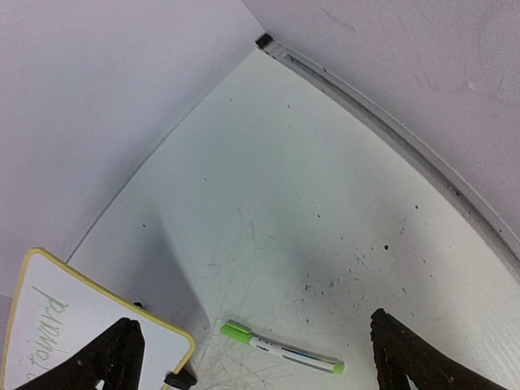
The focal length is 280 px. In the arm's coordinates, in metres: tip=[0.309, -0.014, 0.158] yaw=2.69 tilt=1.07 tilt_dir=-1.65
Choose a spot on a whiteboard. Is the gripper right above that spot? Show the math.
Whiteboard: at (62, 310)
Going straight down, the gripper lands at: (362, 327)
Error right in the picture: about -0.260 m
Error up in the picture: about 0.005 m
Picture right, in the arm's axes = (cos(yaw), sin(yaw)) = (cos(2.69), sin(2.69)) = (-0.900, 0.436)
Picture up, in the arm's axes = (-sin(yaw), cos(yaw)) = (-0.436, -0.900)
Move = error right * picture right + error up * picture up = -0.260 * (-0.900, 0.436) + 0.005 * (-0.436, -0.900) = (0.232, -0.118) m
Target = tip + move = (0.309, -0.014) + (0.232, -0.118) = (0.541, -0.132) m
Length of the move = sqrt(0.232^2 + (-0.118)^2) = 0.260 m
Lined up (within 0.02 m)? 0.260 >= 0.02, so no
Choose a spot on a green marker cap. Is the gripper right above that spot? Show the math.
Green marker cap: at (231, 329)
Going straight down, the gripper lands at: (362, 327)
Error right in the picture: about -0.139 m
Error up in the picture: about 0.006 m
Picture right, in the arm's axes = (cos(yaw), sin(yaw)) = (cos(2.69), sin(2.69)) = (-0.900, 0.436)
Picture up, in the arm's axes = (-sin(yaw), cos(yaw)) = (-0.436, -0.900)
Move = error right * picture right + error up * picture up = -0.139 * (-0.900, 0.436) + 0.006 * (-0.436, -0.900) = (0.122, -0.066) m
Target = tip + move = (0.309, -0.014) + (0.122, -0.066) = (0.431, -0.080) m
Length of the move = sqrt(0.122^2 + (-0.066)^2) = 0.139 m
Lined up (within 0.02 m)? 0.139 >= 0.02, so no
